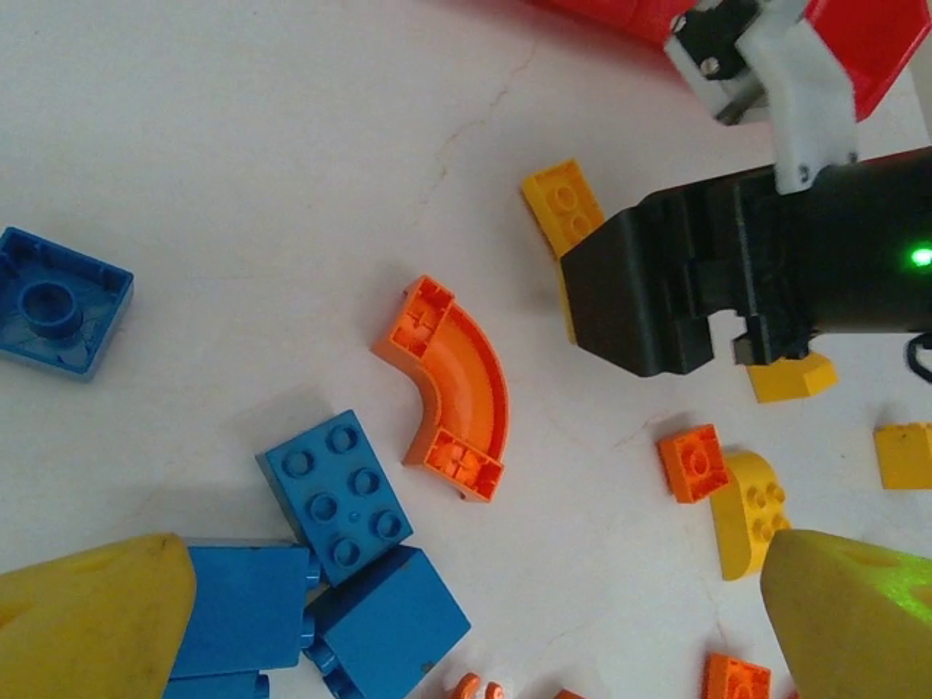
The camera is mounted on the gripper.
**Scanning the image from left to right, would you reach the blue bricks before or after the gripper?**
before

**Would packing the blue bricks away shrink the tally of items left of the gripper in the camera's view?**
yes

